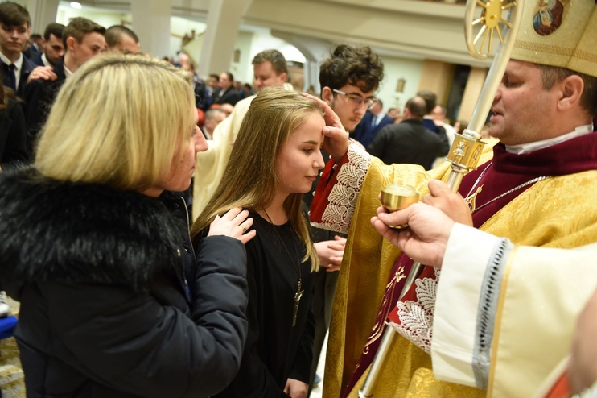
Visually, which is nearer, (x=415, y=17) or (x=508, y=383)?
(x=508, y=383)

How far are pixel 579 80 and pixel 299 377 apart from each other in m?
1.35

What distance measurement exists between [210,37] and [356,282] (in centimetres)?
1278

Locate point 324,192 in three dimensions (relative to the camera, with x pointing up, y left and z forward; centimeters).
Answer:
(3, -11, 203)

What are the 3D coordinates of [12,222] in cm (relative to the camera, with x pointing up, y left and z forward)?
(-5, 58, 100)

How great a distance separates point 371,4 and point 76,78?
44.8ft

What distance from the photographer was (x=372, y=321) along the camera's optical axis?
6.57 feet

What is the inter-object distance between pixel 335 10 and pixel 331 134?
13275 millimetres

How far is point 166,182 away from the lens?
123 centimetres

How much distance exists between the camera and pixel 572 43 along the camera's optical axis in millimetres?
1494

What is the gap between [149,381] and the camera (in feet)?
3.42

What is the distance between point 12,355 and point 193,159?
8.06 ft

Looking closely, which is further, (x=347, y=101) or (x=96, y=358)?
(x=347, y=101)

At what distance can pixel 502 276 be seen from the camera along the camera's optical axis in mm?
1214

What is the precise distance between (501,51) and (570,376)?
862 mm

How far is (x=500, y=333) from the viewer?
1.20 meters

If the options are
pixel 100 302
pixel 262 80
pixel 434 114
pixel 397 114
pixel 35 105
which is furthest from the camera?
pixel 397 114

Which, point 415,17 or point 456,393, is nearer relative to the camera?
point 456,393

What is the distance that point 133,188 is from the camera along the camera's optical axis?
1112 millimetres

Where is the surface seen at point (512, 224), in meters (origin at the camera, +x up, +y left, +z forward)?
(-0.08, -0.65, 1.50)

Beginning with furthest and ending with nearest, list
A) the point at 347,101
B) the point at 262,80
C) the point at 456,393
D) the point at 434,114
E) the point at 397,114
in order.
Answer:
the point at 397,114 > the point at 434,114 > the point at 262,80 > the point at 347,101 > the point at 456,393

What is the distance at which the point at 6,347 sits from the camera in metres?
3.05

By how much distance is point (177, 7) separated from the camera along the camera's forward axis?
16269mm
